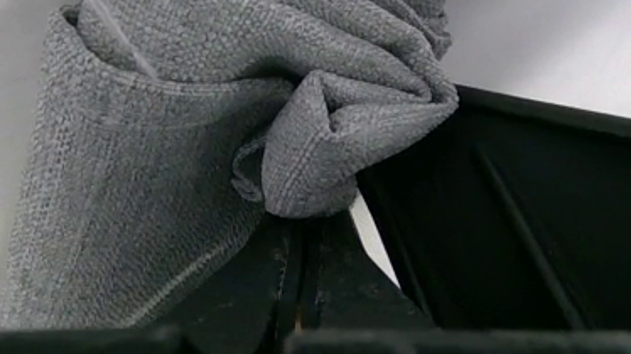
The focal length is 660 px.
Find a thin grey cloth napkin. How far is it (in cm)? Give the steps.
Location: (250, 49)
Edge pixels: (43, 92), (392, 154)
Size in the image = √((392 - 43)² + (154 - 92)²) = 354 px
True size ≈ 5.8 cm
Depth = focal length · true size / size in the image = 660 · 5.8 / 354 = 10.8 cm
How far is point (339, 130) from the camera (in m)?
0.110
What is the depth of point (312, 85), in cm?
10.9
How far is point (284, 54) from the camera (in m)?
0.105
